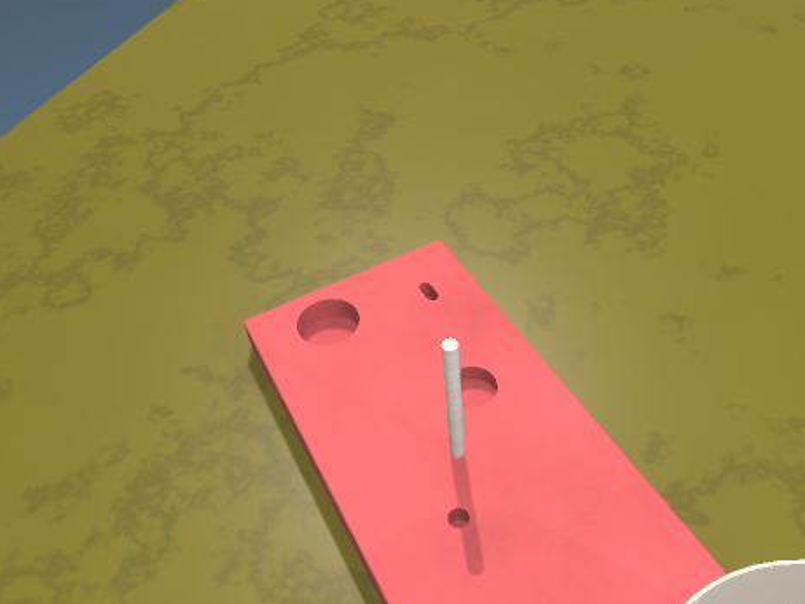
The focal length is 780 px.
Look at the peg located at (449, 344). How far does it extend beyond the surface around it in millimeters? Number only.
61
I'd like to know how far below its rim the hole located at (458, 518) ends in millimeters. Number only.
8
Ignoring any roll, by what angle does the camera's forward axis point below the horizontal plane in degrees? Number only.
46
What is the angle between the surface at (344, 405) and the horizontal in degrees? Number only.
0
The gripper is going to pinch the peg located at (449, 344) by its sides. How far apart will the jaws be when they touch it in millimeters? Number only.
5
